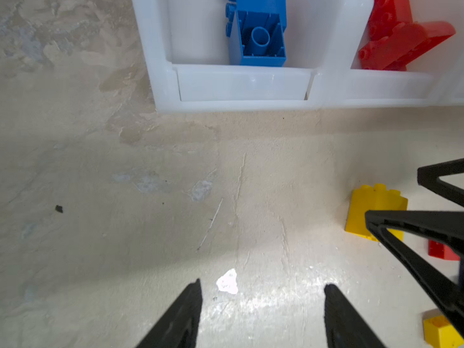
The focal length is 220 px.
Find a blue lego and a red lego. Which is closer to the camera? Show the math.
Blue lego: at (256, 14), depth ≈ 14.7 cm
Red lego: at (388, 53), depth ≈ 18.8 cm
Compare the depths: 14.7 < 18.8
Closer to the camera: blue lego
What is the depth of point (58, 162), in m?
0.145
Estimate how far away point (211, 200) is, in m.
0.169
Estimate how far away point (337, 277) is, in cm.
19.2
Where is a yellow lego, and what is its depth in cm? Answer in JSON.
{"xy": [442, 336], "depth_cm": 19.8}
